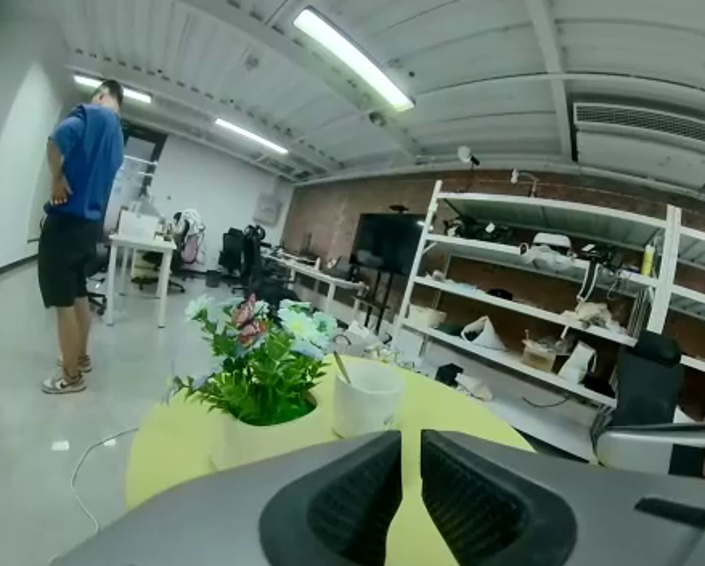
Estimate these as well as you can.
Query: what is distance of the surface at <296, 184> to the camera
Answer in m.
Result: 6.33 m
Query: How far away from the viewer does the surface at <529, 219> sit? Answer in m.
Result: 2.06 m
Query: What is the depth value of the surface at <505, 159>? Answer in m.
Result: 2.57 m
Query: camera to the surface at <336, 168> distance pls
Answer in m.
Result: 5.40 m
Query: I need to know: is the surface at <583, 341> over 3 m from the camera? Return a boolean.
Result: false
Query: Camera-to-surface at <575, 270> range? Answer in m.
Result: 1.48 m
